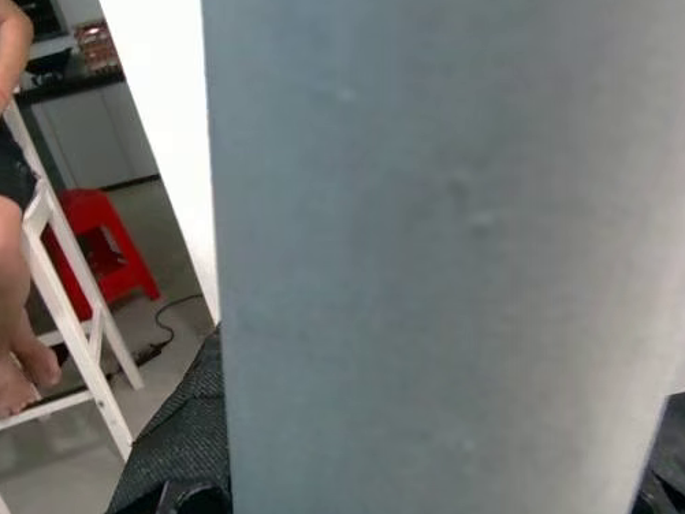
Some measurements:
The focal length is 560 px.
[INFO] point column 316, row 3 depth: 5 cm.
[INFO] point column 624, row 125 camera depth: 5 cm.
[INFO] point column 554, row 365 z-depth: 5 cm.
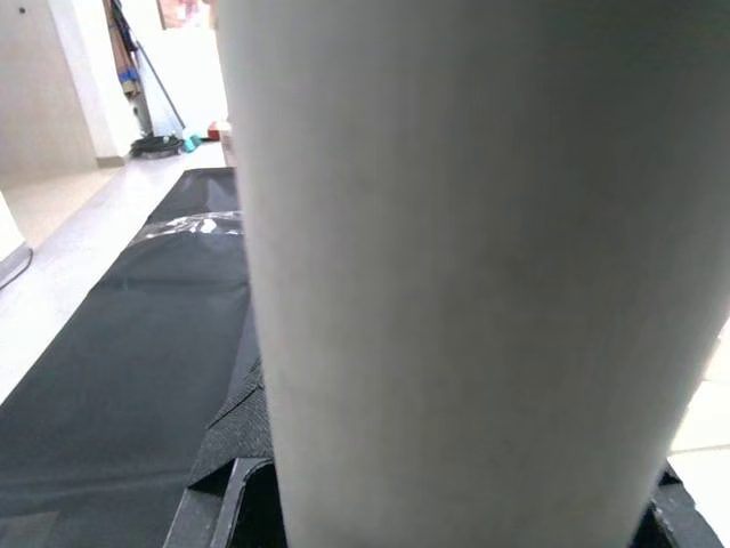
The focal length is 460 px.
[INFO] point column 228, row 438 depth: 7 cm.
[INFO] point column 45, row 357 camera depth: 39 cm.
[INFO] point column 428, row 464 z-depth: 6 cm.
